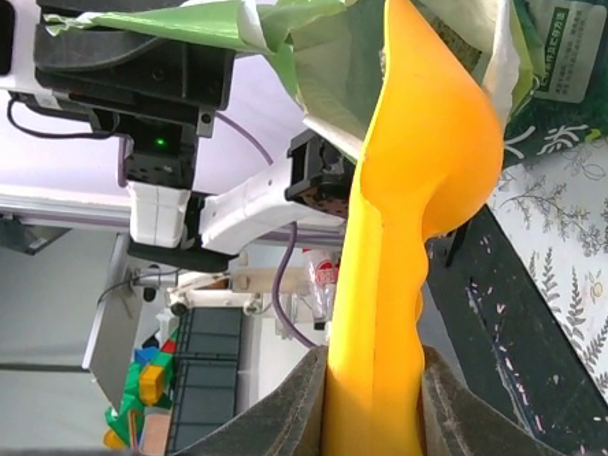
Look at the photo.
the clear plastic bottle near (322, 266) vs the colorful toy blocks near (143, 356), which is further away Ranking the clear plastic bottle near (322, 266) and the colorful toy blocks near (143, 356) by depth, the farther comes out as the colorful toy blocks.
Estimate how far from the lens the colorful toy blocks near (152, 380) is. From the viewpoint of this photo, the colorful toy blocks near (152, 380) is 2680mm away.
